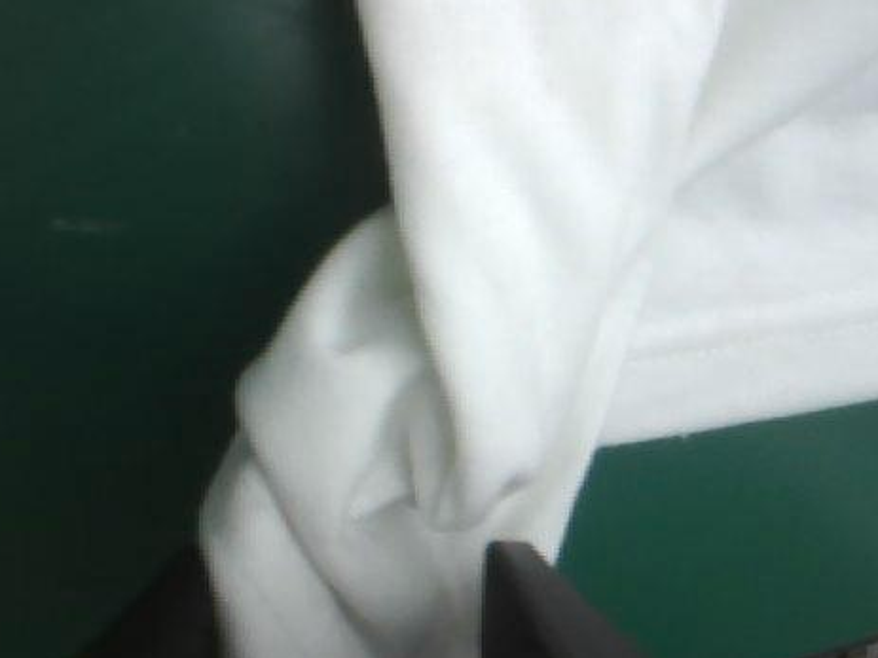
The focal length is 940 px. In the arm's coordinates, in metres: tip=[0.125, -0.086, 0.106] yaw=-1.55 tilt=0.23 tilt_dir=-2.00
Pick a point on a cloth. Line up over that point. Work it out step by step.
Cloth: pixel (585, 296)
Going straight down, the gripper lands at: (368, 609)
Error right in the picture: about 0.032 m
Error up in the picture: about 0.035 m
Picture right, in the arm's axes = (cos(yaw), sin(yaw)) = (cos(-1.55), sin(-1.55)) = (0.021, -1.000)
Picture up, in the arm's axes = (-sin(yaw), cos(yaw)) = (1.000, 0.021)
Move = error right * picture right + error up * picture up = 0.032 * (0.021, -1.000) + 0.035 * (1.000, 0.021) = (0.036, -0.031) m
Target = tip + move = (0.125, -0.086) + (0.036, -0.031) = (0.161, -0.117) m
Distance to move = sqrt(0.036^2 + (-0.031)^2) = 0.048 m
Lined up before moving (within 0.02 m)? 0.048 >= 0.02, so no
